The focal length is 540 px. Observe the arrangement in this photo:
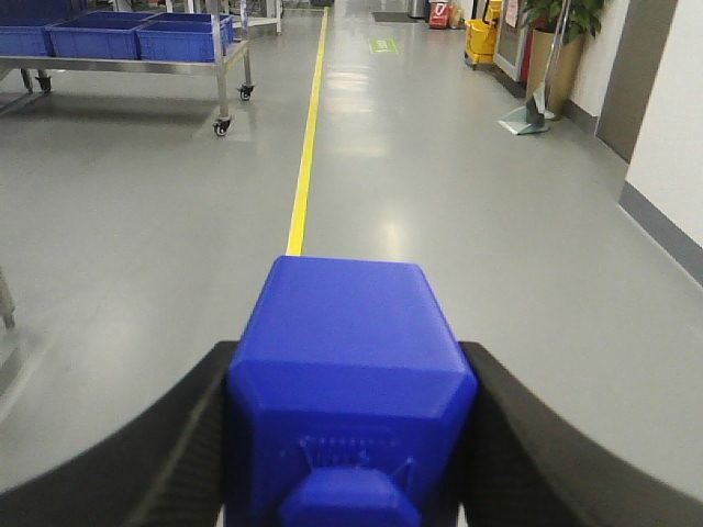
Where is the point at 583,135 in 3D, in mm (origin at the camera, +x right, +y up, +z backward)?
(1417, 671, -3345)

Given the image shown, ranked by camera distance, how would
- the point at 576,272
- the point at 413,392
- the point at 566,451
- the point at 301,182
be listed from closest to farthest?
the point at 566,451, the point at 413,392, the point at 576,272, the point at 301,182

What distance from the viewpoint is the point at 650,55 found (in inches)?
106.26

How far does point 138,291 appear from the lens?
5.944ft

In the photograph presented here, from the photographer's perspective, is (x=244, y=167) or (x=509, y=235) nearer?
(x=509, y=235)

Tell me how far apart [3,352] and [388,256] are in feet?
4.124

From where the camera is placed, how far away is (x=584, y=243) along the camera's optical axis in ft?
7.231

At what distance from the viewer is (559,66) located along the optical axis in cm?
337.4

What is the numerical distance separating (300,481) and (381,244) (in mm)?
2047

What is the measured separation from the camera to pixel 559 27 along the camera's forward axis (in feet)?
10.444

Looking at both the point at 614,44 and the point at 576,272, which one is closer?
the point at 576,272

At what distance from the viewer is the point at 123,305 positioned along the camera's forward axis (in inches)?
68.76

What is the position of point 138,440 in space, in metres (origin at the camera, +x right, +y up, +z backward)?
(-0.030, -0.028, -0.078)

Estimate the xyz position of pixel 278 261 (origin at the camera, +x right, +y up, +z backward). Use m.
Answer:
(-0.022, -0.005, -0.166)

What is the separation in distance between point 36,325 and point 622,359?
174.6cm

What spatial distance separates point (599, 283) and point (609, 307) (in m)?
0.149

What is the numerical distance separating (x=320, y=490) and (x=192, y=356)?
1560 mm

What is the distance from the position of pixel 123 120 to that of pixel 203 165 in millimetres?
877

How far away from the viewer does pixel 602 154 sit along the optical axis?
3.068 m

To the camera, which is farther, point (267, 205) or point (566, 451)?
point (267, 205)

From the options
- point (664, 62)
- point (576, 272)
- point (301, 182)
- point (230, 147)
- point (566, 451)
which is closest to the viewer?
point (566, 451)

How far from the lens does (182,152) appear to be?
113.14 inches

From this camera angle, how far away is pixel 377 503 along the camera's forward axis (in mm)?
83
